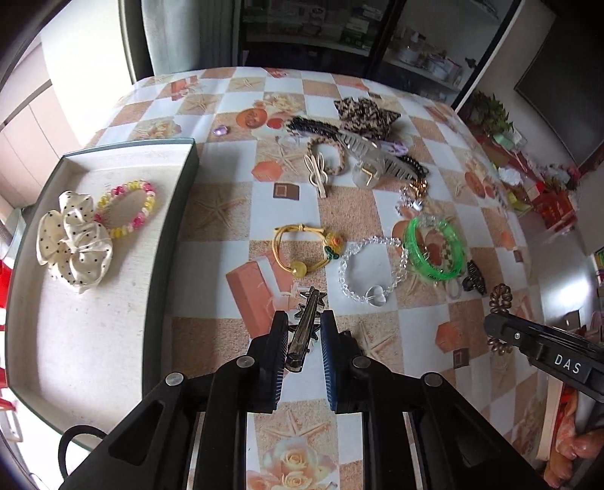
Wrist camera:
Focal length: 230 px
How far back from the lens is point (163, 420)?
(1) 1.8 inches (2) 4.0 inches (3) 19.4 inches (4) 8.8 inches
1
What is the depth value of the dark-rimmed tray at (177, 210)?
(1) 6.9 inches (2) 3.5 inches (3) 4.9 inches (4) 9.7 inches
1
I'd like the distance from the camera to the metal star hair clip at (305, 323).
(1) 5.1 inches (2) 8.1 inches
1
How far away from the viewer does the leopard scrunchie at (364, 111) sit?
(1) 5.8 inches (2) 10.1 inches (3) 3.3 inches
2
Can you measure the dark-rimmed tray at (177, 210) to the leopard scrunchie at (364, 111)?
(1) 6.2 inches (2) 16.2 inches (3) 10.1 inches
3
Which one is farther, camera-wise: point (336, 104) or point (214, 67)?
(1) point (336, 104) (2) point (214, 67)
2
